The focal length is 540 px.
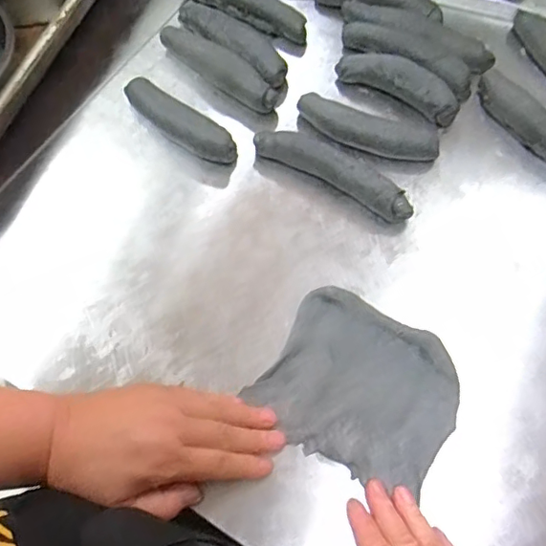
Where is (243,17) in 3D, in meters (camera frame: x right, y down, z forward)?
(-0.030, -0.261, 0.555)

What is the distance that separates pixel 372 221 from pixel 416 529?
0.237m

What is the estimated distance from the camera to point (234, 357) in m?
0.412

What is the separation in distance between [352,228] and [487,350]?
14.3cm

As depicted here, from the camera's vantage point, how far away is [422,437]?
38.3 centimetres

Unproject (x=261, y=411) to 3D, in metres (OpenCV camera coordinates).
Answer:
(-0.008, 0.098, 0.384)

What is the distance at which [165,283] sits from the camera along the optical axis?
44.0 cm

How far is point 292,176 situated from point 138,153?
0.142 metres

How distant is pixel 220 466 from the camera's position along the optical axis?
1.152 ft

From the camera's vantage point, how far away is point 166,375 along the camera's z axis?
406mm

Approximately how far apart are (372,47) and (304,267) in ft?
0.784

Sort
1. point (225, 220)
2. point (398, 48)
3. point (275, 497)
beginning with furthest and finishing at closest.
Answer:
point (398, 48)
point (225, 220)
point (275, 497)

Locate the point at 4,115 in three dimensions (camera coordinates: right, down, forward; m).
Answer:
(-0.231, -0.135, 0.465)

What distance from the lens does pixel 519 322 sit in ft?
1.394

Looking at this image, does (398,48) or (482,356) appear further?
(398,48)

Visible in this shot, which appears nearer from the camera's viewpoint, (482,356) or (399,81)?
(482,356)

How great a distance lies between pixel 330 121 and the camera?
0.481 m

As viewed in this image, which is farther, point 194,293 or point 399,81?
point 399,81

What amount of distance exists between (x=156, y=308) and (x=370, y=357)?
17.0 cm

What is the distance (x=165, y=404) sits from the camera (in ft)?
1.181

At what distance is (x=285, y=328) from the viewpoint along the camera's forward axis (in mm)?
417

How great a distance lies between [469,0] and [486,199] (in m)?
0.231

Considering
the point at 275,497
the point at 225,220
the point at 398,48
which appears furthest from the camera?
the point at 398,48
